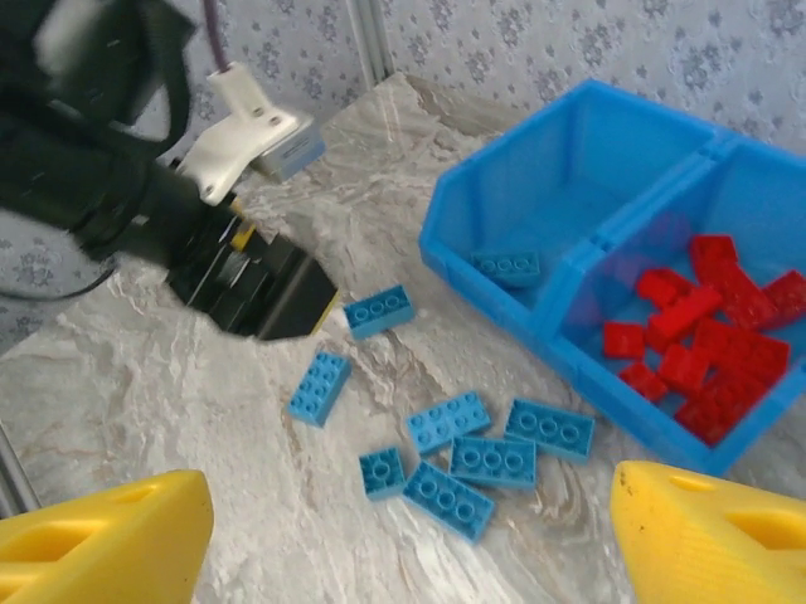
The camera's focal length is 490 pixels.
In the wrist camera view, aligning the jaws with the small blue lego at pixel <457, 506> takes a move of 3.8 centimeters right and 21.3 centimeters down.
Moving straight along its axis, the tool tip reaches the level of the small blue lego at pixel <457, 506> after 18.9 centimeters.
